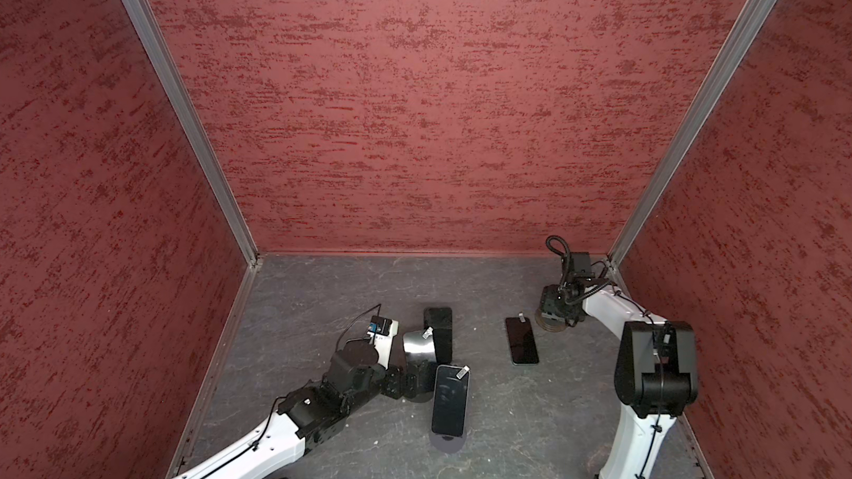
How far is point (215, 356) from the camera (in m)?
1.055
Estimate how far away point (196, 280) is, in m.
0.969
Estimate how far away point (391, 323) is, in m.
0.689
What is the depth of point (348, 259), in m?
1.229
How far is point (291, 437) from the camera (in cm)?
52.1
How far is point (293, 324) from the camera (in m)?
1.068
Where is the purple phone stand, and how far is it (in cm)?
(448, 443), 86.0 cm
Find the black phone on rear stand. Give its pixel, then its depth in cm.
(441, 319), 93.8 cm
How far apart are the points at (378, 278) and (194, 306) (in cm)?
50.0
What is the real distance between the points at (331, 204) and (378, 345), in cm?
58.5
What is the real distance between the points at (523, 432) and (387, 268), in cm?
61.6
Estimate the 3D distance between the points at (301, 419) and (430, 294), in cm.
64.6
